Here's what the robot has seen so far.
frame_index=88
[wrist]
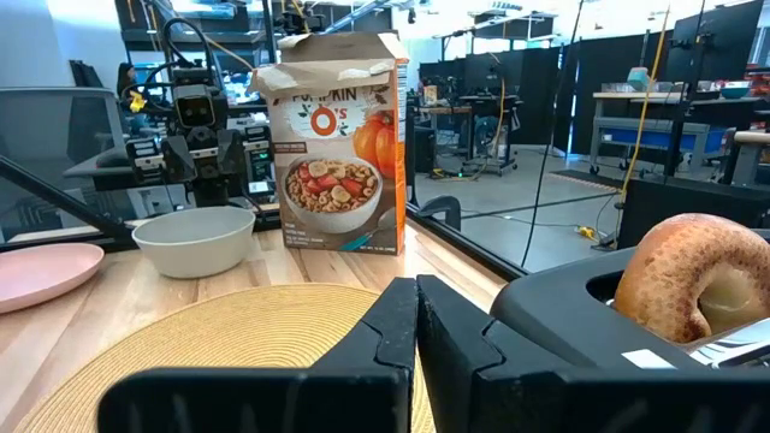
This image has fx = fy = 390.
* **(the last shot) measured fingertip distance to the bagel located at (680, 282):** 0.132 m.
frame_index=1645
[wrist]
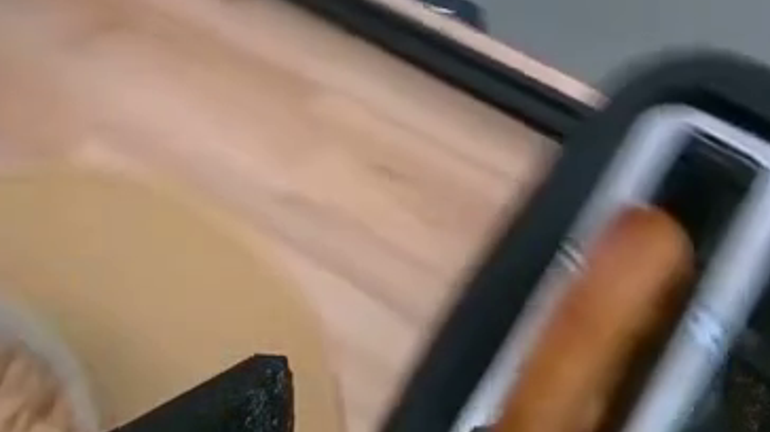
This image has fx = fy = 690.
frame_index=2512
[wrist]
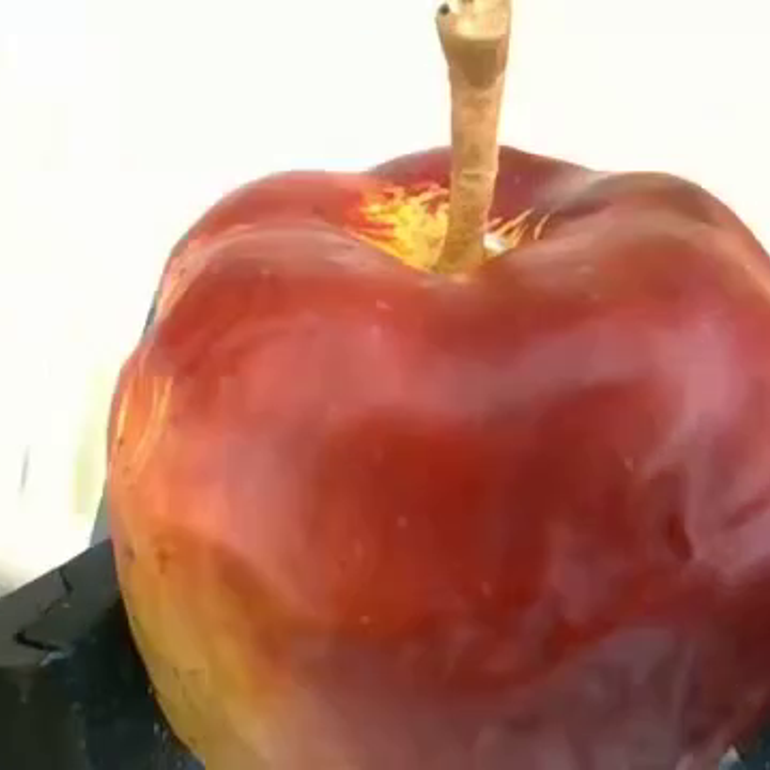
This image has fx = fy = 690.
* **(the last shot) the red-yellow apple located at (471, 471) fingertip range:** 0.048 m.
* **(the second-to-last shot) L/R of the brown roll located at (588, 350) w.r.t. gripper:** Right.
